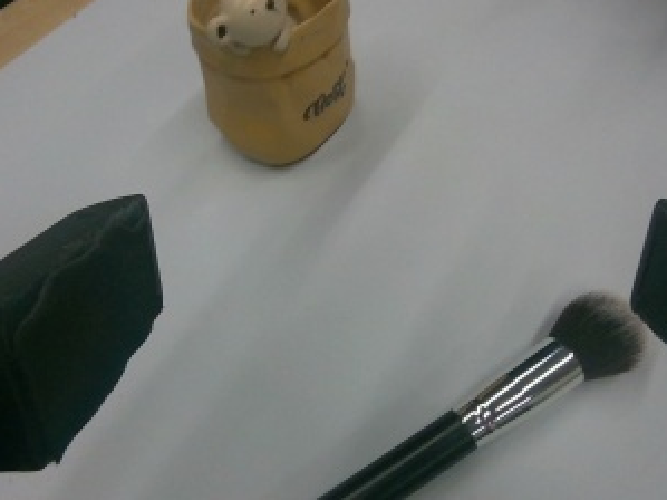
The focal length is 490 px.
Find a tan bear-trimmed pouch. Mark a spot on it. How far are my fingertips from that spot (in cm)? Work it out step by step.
Where the fingertips would meet: pixel (404, 240), depth ≈ 11.2 cm
Tan bear-trimmed pouch: pixel (273, 65), depth ≈ 21.5 cm
Forward = object depth − fingertip depth = 21.5 − 11.2 = 10.3 cm
Right of the fingertips ≈ -4.9 cm
Down from the fingertips ≈ -7.6 cm
Total distance = √(forward² + right² + down²) = √(10.3² + (-4.9)² + (-7.6)²) = 13.7 cm
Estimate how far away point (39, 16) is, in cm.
38.9
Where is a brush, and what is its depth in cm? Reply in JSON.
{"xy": [514, 393], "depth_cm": 18.5}
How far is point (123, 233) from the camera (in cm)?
7.3
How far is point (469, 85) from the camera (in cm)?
29.7
